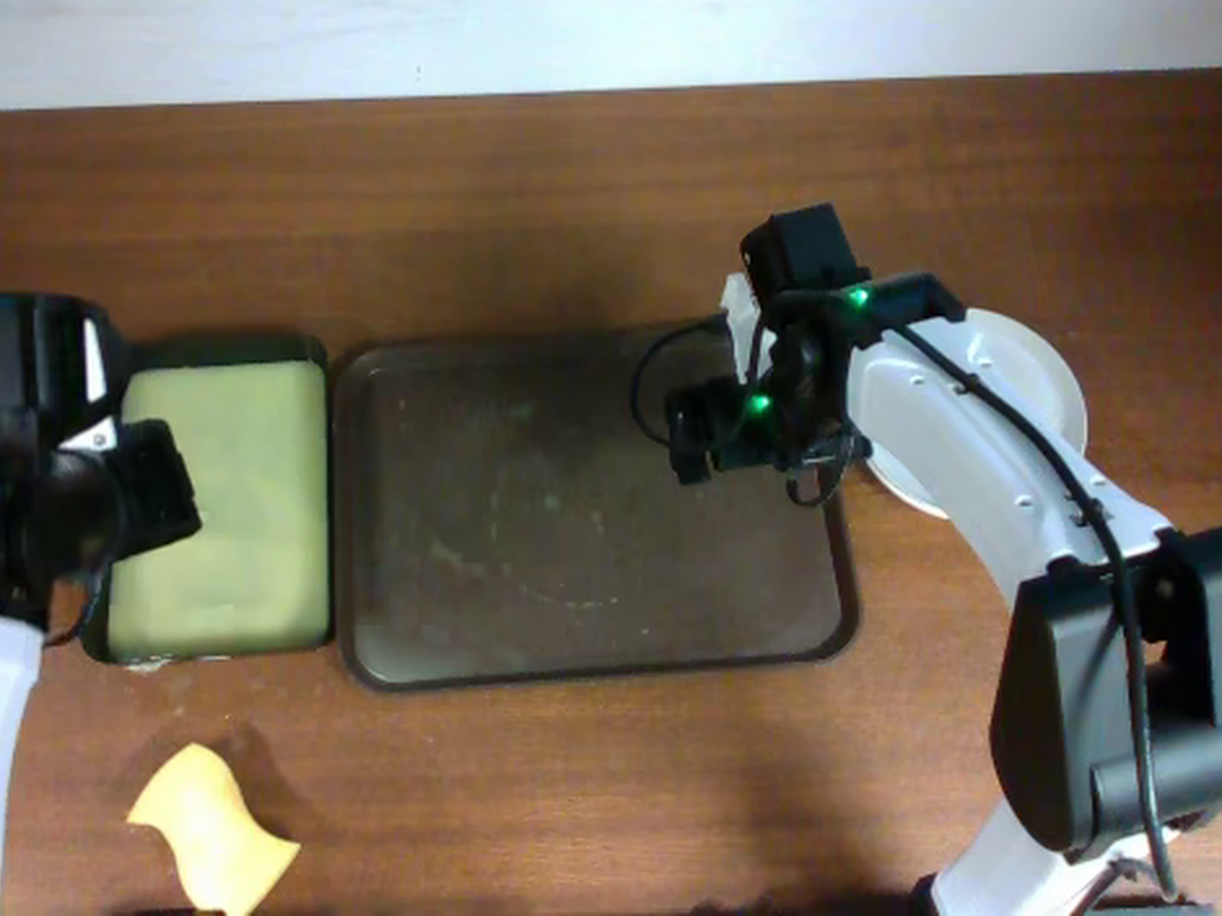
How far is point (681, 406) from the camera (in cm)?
81.5
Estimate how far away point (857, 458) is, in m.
0.829
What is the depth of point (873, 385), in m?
0.602
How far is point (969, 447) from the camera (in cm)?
53.8
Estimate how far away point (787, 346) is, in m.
0.657
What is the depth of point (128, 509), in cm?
59.1
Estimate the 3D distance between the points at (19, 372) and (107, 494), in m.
0.092
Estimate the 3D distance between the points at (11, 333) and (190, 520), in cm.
15.7
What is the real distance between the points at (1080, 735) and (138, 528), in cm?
44.9
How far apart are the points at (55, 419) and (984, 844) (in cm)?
50.3
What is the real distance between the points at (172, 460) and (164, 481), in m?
0.011
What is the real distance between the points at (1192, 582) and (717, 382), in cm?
36.0
